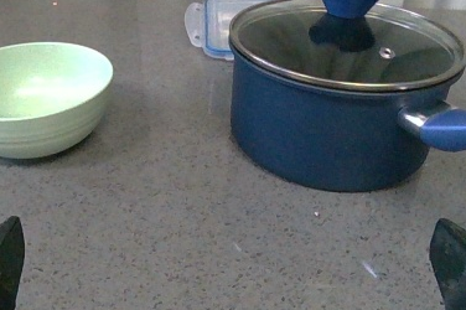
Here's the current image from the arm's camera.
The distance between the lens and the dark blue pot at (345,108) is 309 millimeters.
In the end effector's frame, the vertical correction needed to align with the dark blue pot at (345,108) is 79 millimeters down.
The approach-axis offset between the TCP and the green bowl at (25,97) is 316 millimeters.
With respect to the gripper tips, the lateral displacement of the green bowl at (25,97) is 145 millimeters left.
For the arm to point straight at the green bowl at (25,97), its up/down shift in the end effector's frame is 134 millimeters down.
